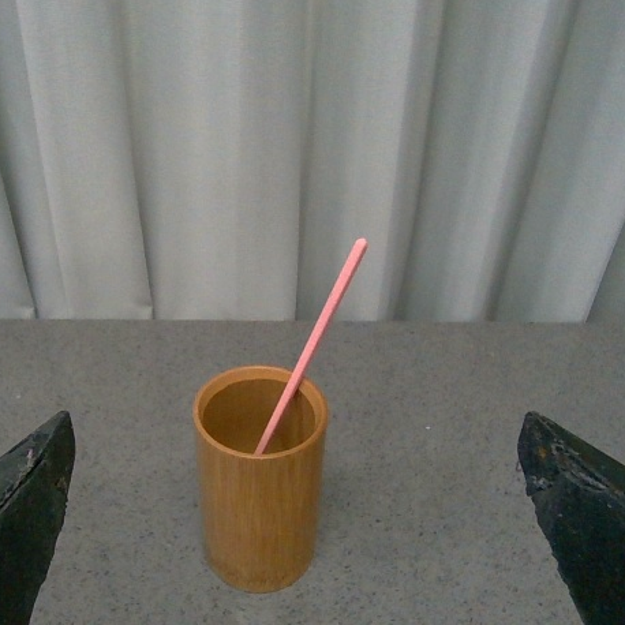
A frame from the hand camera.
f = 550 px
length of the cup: 6 inches
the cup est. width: 3 inches
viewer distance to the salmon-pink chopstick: 13 inches
